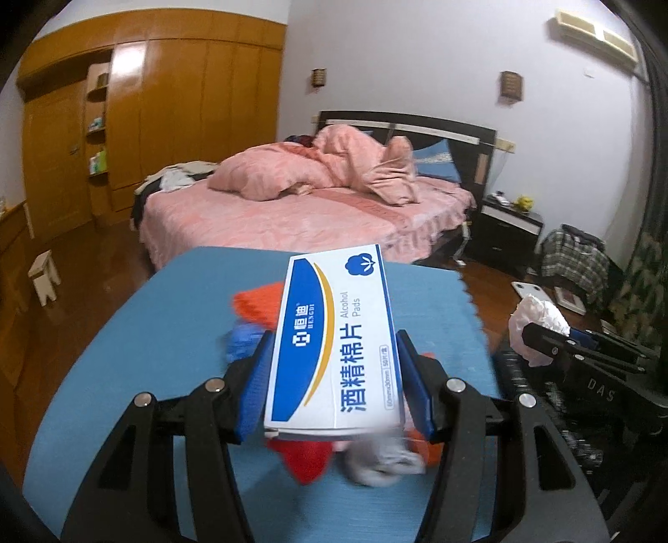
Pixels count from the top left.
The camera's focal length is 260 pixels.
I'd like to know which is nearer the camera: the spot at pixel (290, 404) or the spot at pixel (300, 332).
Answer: spot at pixel (290, 404)
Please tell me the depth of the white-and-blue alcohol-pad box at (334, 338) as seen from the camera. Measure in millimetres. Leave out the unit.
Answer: 104
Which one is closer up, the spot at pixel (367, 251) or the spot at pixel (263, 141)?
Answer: spot at pixel (367, 251)
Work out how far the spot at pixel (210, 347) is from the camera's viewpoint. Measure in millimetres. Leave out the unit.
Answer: 284
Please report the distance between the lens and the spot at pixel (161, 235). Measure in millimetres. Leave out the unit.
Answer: 917
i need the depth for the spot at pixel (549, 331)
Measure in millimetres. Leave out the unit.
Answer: 135
